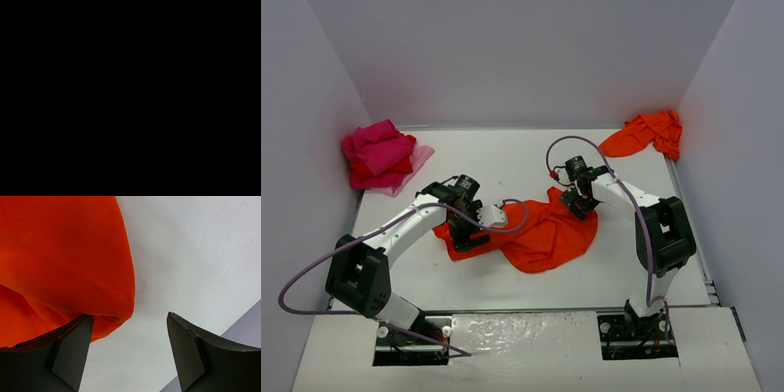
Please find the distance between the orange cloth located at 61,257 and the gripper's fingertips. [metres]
0.075 metres
